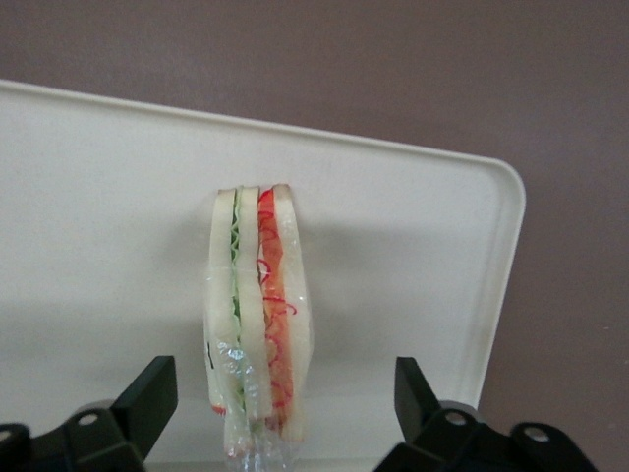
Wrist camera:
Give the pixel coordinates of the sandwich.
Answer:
(257, 306)
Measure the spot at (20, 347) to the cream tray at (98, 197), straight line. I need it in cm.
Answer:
10.6
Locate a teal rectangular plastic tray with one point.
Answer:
Not in view.
